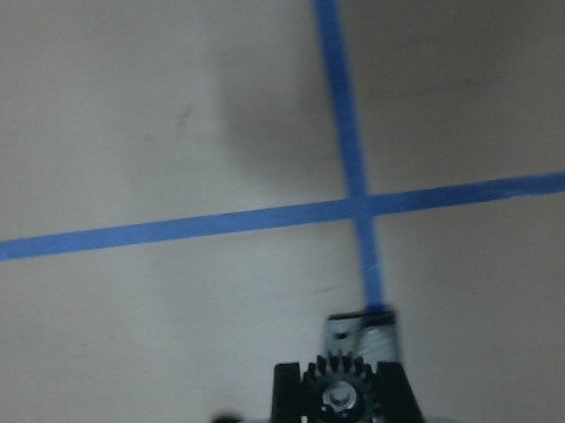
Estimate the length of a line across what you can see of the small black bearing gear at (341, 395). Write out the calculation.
Real span ~ 1.8 cm
Endpoints: (306, 399), (374, 393)
Apparent span = sqrt((374 - 306)**2 + (399 - 393)**2) = 68 px
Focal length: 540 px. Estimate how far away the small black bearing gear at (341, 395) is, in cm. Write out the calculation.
Distance from the camera = focal length * real span / apparent span = 540 * 1.8 / 68 = 14.3 cm
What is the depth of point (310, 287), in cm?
26.3
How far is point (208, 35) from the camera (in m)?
0.224
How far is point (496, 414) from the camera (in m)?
0.290
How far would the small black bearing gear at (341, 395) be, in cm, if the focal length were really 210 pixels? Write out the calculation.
Distance from the camera = focal length * real span / apparent span = 210 * 1.8 / 68 = 5.6 cm
